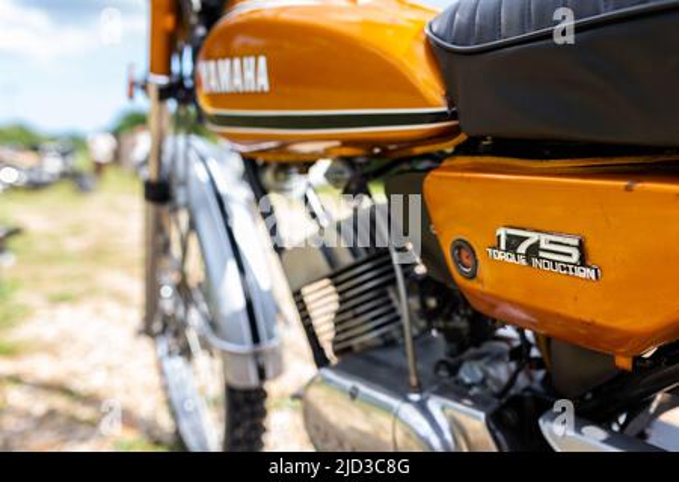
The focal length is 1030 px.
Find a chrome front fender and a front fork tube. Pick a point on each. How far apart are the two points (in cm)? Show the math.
Chrome front fender: at (231, 261), depth ≈ 180.7 cm
Front fork tube: at (156, 210), depth ≈ 221.3 cm
Difference across the image ≈ 22.8 cm
Depth difference = 221.3 - 180.7 = 40.6 cm
Total distance = √(difference across the image² + depth difference²) = √(22.8² + 40.6²) = 46.6 cm
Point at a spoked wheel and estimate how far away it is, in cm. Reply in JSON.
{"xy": [198, 357], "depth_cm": 211.1}
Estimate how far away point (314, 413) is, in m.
1.611
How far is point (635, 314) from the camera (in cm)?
126.7
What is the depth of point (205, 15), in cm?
179.4
